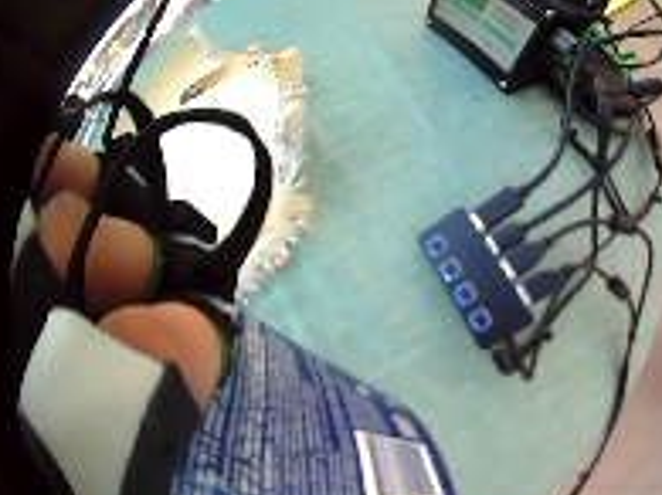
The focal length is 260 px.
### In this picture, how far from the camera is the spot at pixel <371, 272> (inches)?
It's about 7.0 inches away.

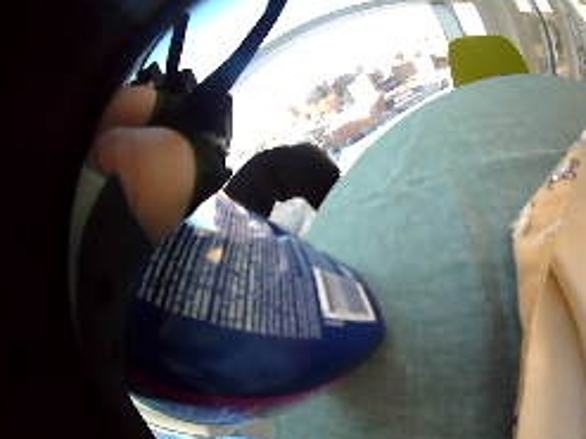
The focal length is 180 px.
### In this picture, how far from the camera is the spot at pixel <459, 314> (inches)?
It's about 2.5 inches away.

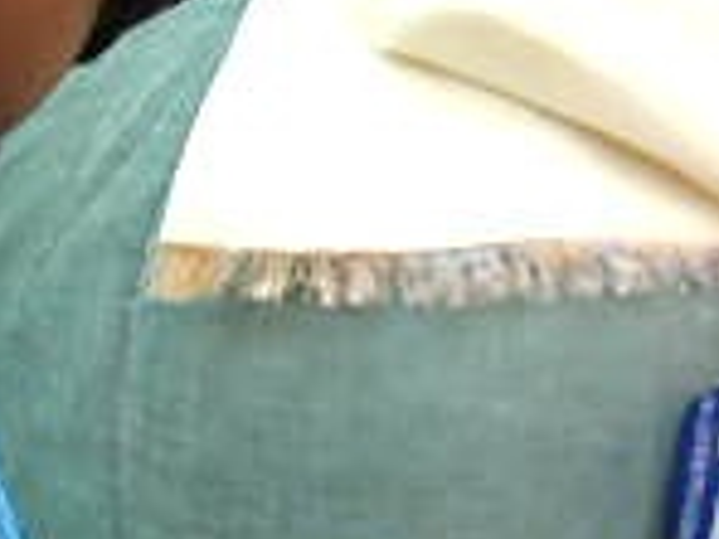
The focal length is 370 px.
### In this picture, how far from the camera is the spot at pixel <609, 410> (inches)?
It's about 3.9 inches away.

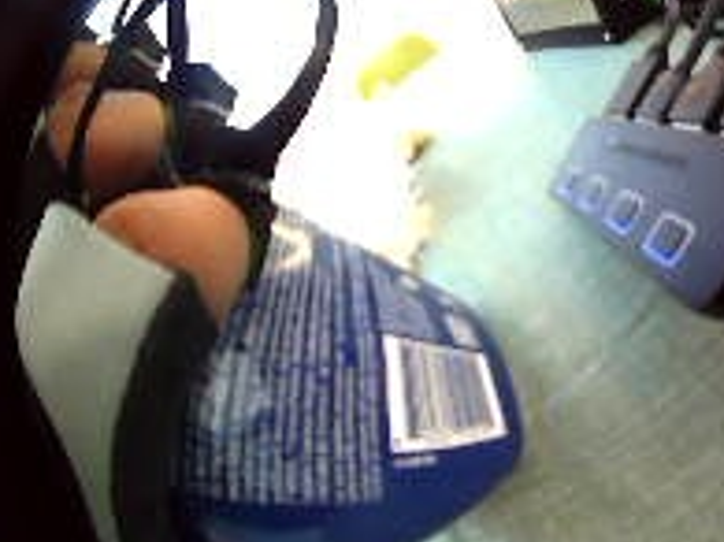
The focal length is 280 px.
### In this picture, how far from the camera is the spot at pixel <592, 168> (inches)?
It's about 2.8 inches away.

